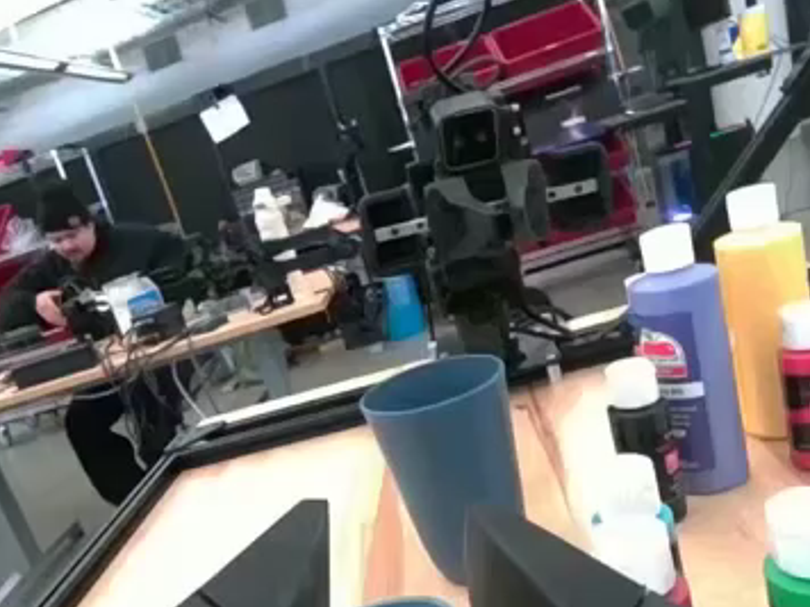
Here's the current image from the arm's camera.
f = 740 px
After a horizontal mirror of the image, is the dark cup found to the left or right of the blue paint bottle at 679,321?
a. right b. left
a
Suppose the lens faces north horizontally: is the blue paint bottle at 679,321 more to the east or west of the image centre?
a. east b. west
a
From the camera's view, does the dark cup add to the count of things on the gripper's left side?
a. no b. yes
a
